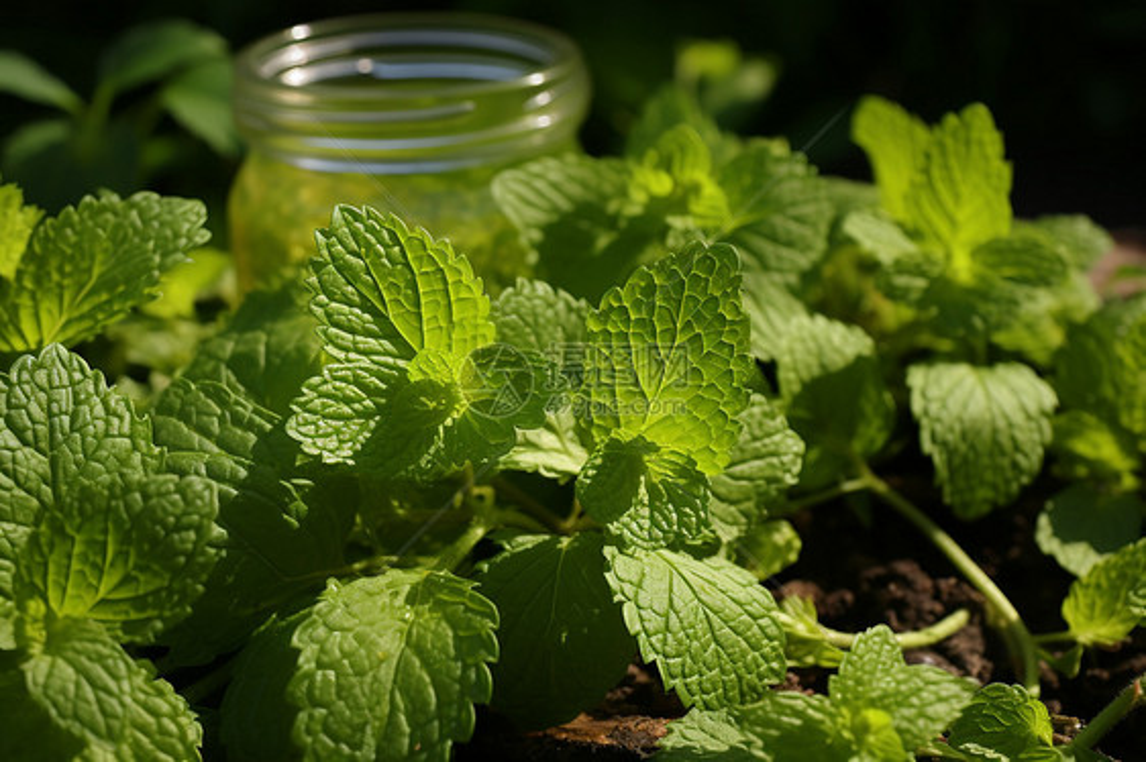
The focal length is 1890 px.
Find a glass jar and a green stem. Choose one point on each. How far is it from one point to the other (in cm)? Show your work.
Glass jar: at (396, 131), depth ≈ 39.7 cm
Green stem: at (973, 577), depth ≈ 36.0 cm
Gap across the image ≈ 14.5 cm
Depth gap = 39.7 - 36.0 = 3.7 cm
Straight-line distance = √(gap across the image² + depth gap²) = √(14.5² + 3.7²) = 15.0 cm
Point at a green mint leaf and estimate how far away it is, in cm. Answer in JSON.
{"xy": [249, 514], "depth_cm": 31.4}
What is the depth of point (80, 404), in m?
0.304
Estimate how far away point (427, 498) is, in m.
0.336
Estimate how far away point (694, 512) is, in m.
0.311
